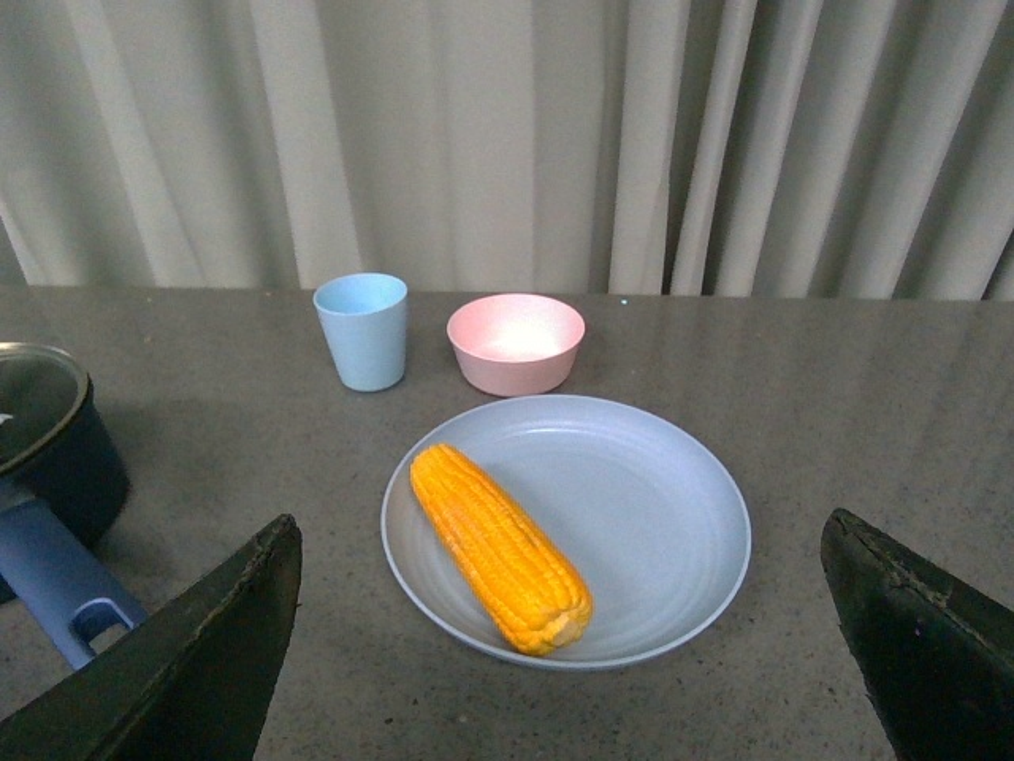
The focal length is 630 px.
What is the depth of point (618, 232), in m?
0.67
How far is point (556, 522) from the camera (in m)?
0.41
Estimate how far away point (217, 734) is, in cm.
7.6
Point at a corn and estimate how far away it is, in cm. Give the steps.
Pixel: (499, 546)
Edges: (462, 572), (534, 521)
Size in pixels = √((534 - 462)² + (572 - 521)²) = 88 px
Actual size ≈ 4.9 cm
Distance = focal length · actual size / size in pixels = 630 · 4.9 / 88 = 35.1 cm
